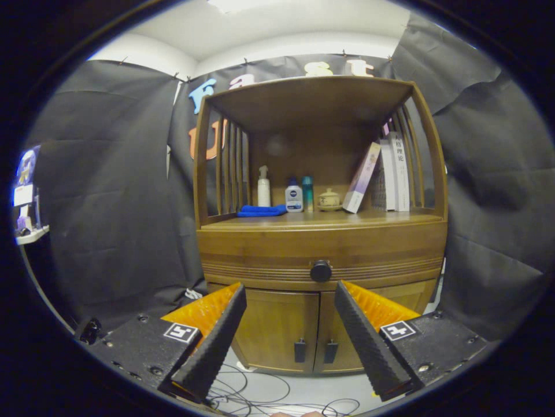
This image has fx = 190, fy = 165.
Out of the surface at (219,163) and the surface at (359,124), which one is the farther away?
the surface at (359,124)
Give me the depth of the surface at (251,228).
roughly 37 cm
Give me the range from the camera to the surface at (222,315).
roughly 9 cm
Is the distance from the camera to the surface at (263,123) greater than the distance to the surface at (144,184)?
no
Find the distance between the surface at (183,212) and the camera.
roughly 111 cm
Give the 3D distance separating the surface at (144,184) and the surface at (183,212).
roughly 35 cm
I need the actual distance from the surface at (222,315) to the surface at (219,163), not the on-screen one.
roughly 48 cm
